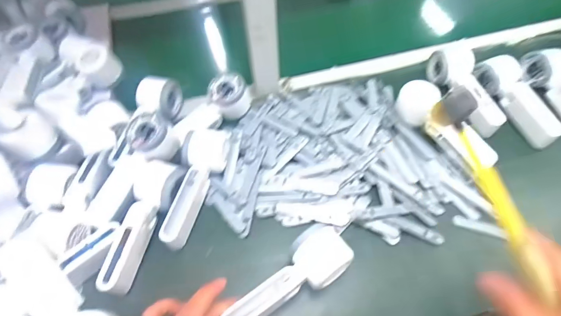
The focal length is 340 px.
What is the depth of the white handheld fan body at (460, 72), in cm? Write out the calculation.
Edges: (435, 51), (503, 124)
True span ≈ 16.3 cm
Apparent span = √((503 - 435)² + (124 - 51)²) = 100 px
Distance from the camera = focal length × true span / apparent span = 340 × 16.3 / 100 = 55.4 cm
